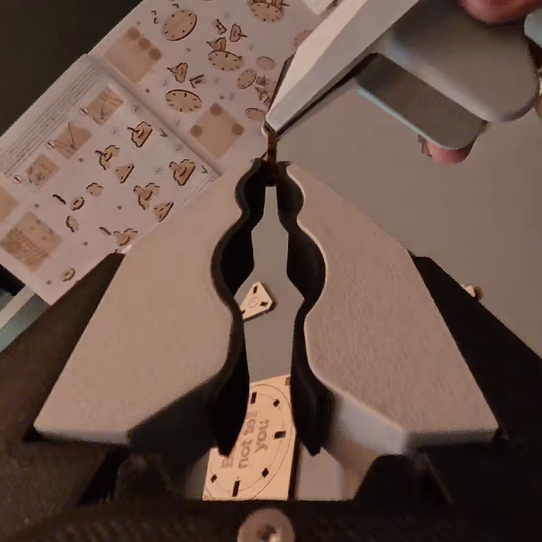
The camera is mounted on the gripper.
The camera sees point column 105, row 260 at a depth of 9.5 cm.
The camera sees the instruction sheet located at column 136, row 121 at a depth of 40.3 cm.
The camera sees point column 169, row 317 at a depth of 8.3 cm.
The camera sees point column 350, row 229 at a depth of 10.2 cm.
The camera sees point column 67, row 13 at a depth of 40.0 cm.
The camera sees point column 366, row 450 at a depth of 7.2 cm.
